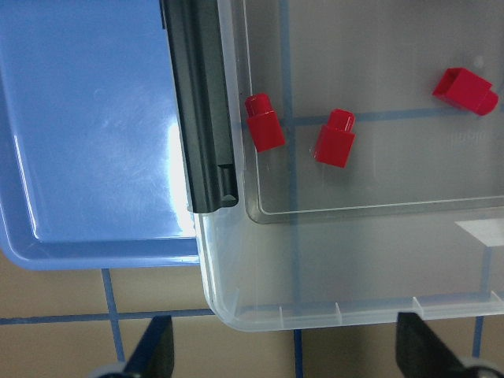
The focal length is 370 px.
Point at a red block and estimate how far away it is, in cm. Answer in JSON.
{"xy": [336, 138], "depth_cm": 37.4}
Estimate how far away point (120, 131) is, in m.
0.412
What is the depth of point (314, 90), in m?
0.399
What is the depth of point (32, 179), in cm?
42.6
